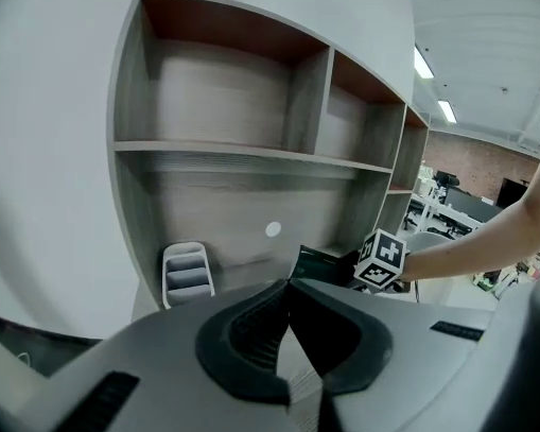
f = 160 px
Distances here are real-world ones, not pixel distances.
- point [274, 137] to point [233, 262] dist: 35.8 cm
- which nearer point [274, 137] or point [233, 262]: point [274, 137]
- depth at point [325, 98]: 22.1 cm
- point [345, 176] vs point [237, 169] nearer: point [237, 169]
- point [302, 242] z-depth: 54.8 cm
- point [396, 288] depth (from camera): 27.1 cm
